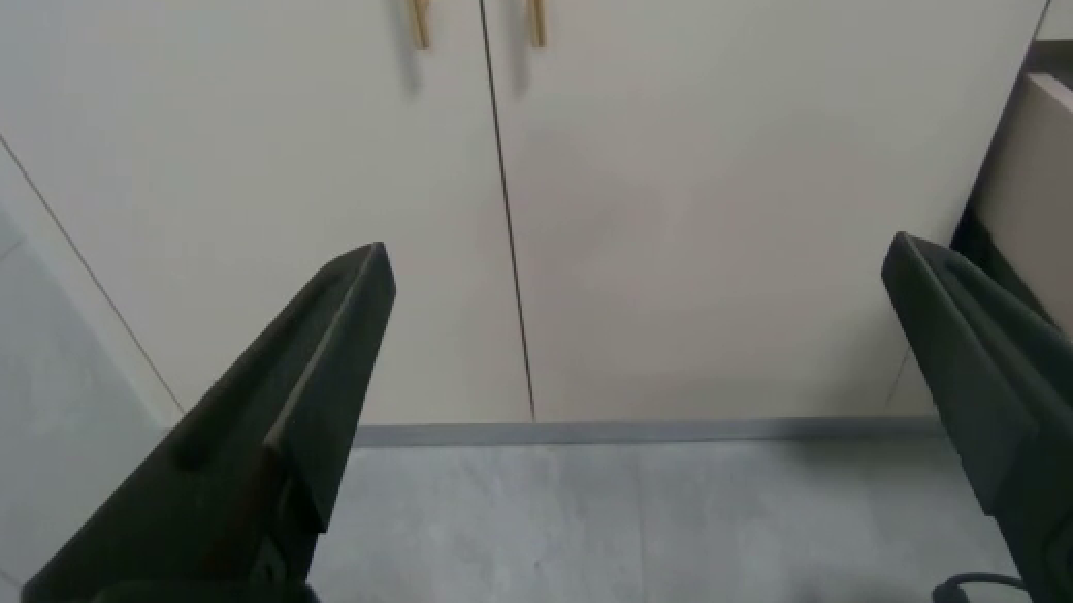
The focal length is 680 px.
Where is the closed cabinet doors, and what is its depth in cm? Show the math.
Location: (475, 139)
Opposite edges: (19, 167), (500, 167)
Span in the image = 500 - 19 = 481 px
Actual span: about 39.0 cm
Depth = focal length * actual span / span in the image = 680 * 39.0 / 481 = 55.1 cm
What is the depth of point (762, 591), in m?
0.723
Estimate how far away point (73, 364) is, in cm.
62.0
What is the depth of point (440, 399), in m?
0.728
